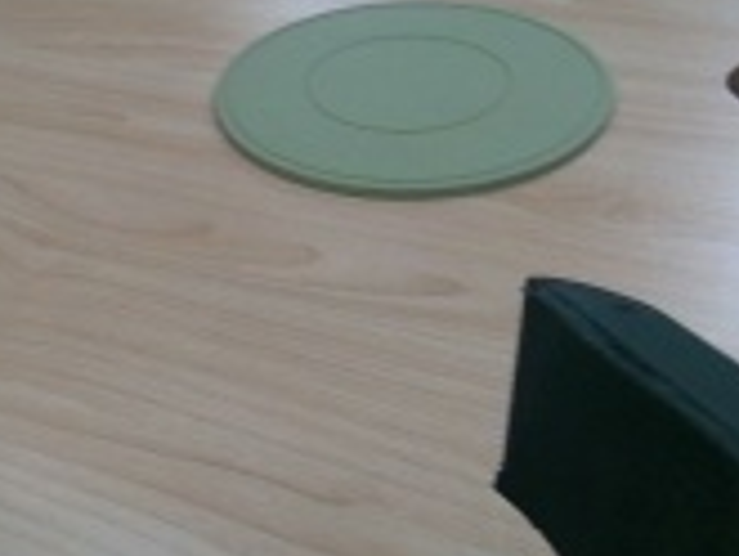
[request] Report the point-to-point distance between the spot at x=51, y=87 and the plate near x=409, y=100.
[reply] 16.5 cm
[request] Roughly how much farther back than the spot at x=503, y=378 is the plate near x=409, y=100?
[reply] 11.4 cm
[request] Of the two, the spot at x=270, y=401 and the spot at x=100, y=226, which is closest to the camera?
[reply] the spot at x=270, y=401
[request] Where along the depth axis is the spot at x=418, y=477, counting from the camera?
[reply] 26.8 cm
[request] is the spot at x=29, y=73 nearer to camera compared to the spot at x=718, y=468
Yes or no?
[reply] no
